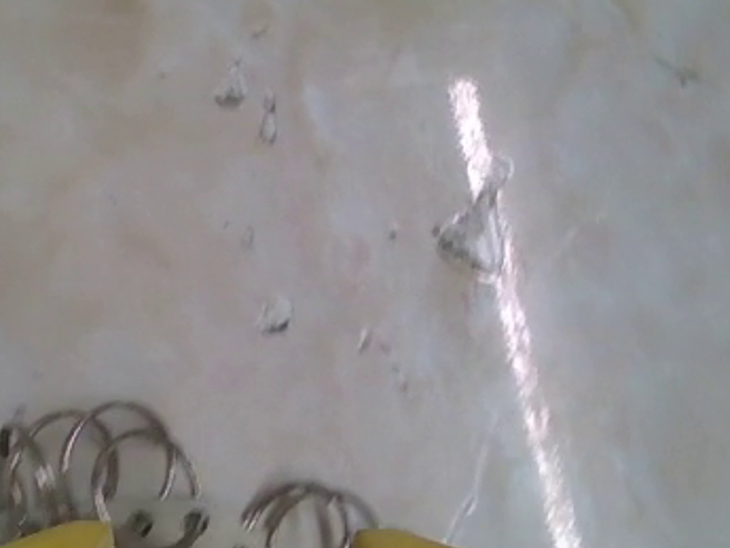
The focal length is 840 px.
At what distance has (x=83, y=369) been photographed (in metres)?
0.148

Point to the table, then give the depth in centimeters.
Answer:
(202, 5), 16.9 centimeters

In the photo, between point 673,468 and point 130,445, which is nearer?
point 130,445

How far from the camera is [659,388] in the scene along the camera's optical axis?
17.1 cm

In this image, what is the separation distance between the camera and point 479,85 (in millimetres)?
178

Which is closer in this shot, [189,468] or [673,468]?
[189,468]

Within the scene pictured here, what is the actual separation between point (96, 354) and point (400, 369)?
57 millimetres

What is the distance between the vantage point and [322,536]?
15.1 cm

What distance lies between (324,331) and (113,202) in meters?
0.048

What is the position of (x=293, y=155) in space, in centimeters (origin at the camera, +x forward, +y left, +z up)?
(16.6, 1.4, 2.4)

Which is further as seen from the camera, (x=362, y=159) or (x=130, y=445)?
(x=362, y=159)

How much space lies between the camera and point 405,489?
0.512ft

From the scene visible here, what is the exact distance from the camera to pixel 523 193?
6.88 inches

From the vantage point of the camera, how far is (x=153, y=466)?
0.482 ft

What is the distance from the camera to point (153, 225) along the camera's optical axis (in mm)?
157

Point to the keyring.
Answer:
(62, 468)

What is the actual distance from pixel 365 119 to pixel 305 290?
38 millimetres

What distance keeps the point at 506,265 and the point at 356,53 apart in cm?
5.3

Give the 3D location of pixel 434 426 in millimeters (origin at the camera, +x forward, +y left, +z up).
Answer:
(160, -13, -28)
